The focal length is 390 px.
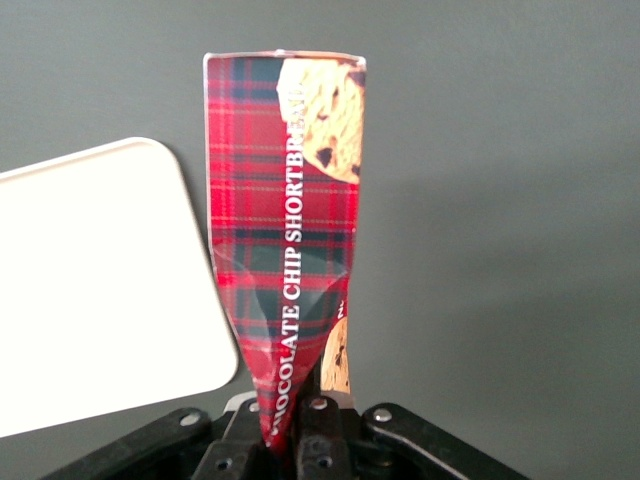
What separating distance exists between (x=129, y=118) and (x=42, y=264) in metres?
0.170

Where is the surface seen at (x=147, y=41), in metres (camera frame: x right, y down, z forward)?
(-0.159, -0.185, 0.349)

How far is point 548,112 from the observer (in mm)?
345

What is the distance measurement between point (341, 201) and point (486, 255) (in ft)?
1.001

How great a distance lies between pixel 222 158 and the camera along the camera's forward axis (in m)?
0.100

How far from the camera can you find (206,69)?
0.093 meters

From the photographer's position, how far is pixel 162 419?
10.9 cm

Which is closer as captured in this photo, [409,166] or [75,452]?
[409,166]

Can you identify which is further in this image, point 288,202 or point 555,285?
point 555,285

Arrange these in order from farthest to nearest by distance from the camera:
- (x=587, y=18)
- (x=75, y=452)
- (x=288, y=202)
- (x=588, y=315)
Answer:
(x=75, y=452), (x=588, y=315), (x=587, y=18), (x=288, y=202)

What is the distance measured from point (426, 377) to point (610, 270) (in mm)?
203

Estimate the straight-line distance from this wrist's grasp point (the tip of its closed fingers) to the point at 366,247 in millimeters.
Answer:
222

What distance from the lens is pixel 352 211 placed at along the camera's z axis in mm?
105

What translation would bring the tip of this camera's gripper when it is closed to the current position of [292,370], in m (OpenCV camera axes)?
(0.004, -0.017, -0.055)

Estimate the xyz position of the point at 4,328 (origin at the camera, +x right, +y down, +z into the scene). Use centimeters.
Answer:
(-32.4, 8.5, 39.3)

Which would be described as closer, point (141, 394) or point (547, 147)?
point (547, 147)

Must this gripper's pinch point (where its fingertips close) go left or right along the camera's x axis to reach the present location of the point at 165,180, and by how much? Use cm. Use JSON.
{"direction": "left", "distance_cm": 13.6}

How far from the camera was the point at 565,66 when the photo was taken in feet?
1.106

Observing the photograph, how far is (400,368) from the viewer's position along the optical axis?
0.390 metres

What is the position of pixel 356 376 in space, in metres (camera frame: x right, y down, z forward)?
(0.034, 0.133, 0.392)

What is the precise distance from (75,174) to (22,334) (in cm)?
17.6

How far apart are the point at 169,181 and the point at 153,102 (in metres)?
0.073

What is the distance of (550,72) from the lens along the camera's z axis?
0.339m

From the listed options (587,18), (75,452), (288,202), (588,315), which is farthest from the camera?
(75,452)

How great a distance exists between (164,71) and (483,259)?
345 mm

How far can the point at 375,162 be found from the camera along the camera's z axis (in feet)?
1.176

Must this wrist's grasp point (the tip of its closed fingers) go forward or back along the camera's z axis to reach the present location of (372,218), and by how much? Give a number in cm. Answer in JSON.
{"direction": "forward", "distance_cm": 20.4}
